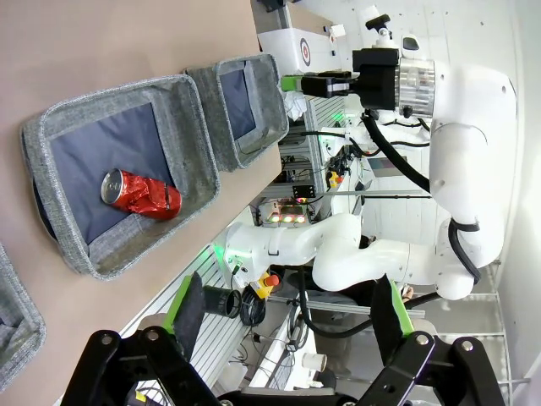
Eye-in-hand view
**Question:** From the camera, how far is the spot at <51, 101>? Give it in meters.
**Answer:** approx. 0.360 m

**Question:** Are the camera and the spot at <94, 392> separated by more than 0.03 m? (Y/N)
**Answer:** Y

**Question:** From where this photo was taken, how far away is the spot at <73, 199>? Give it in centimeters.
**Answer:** approx. 40.1 cm

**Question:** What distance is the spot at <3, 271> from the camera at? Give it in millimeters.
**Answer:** approx. 240 mm

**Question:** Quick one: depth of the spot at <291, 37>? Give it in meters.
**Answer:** approx. 1.351 m

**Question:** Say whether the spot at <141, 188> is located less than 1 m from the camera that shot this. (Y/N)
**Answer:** Y

